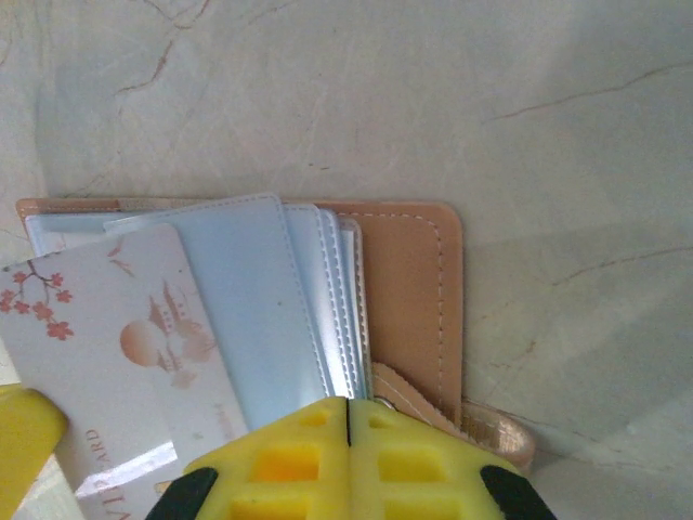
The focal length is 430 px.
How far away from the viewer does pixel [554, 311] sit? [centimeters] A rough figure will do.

7 centimeters

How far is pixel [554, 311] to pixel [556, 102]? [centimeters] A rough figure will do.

3 centimeters

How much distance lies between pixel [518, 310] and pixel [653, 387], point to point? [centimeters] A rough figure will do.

2 centimeters

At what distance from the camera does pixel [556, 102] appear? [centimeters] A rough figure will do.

6 centimeters

